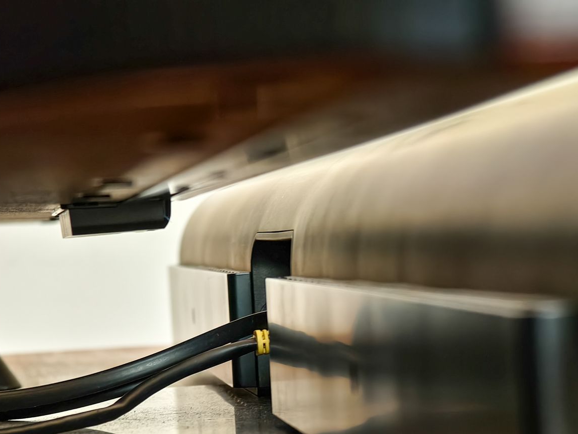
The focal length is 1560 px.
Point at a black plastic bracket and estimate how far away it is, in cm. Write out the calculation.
Position in the image: (114, 217)
Edges: (60, 222), (170, 210)
Size in pixels = sqrt((170 - 60)**2 + (222 - 210)**2) = 111 px
True size ~ 5.6 cm
Distance from the camera = focal length * true size / size in pixels = 1560 * 5.6 / 111 = 78.7 cm
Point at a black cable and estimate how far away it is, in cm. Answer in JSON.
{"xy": [94, 380], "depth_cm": 51.7}
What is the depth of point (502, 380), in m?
0.348
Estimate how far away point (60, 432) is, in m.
0.499
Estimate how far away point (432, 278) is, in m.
0.404
